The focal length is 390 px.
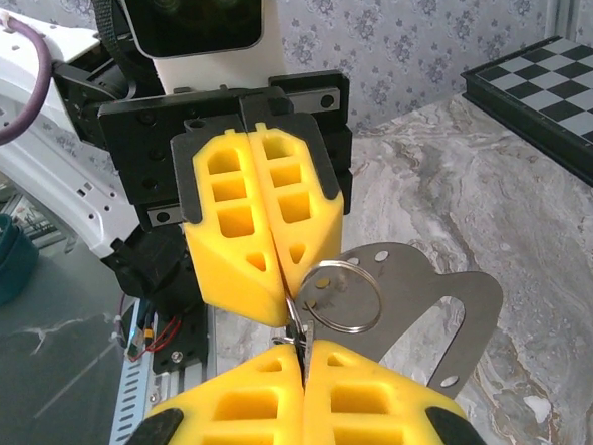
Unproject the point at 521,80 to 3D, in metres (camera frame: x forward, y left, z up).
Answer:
(0.609, -0.356, 0.224)

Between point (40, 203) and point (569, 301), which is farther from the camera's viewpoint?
point (40, 203)

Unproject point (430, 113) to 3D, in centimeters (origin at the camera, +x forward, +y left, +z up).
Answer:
(70.1, -24.3, 19.8)

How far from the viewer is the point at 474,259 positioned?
0.452 metres

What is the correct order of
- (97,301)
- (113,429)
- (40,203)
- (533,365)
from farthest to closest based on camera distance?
1. (97,301)
2. (113,429)
3. (40,203)
4. (533,365)

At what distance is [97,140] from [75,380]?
400mm

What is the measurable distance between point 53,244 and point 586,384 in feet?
2.880

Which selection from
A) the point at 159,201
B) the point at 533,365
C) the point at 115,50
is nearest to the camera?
the point at 159,201

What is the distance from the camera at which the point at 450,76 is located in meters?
0.757

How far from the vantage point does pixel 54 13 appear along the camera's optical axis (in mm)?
580

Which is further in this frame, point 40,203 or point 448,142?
point 448,142

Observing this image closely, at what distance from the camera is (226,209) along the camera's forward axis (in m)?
0.118

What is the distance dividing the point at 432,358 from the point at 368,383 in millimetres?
353

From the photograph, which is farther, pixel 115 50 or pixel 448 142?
pixel 448 142

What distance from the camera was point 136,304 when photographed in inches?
22.82

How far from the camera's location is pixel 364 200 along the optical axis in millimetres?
588

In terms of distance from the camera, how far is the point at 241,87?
0.531 ft

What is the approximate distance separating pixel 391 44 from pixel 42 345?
0.757m

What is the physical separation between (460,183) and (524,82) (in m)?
0.212

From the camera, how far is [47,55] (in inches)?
10.62

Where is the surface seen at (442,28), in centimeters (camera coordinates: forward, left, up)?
(69.8, -26.6, 35.1)

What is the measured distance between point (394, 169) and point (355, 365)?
569mm

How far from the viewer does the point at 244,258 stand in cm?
11.1
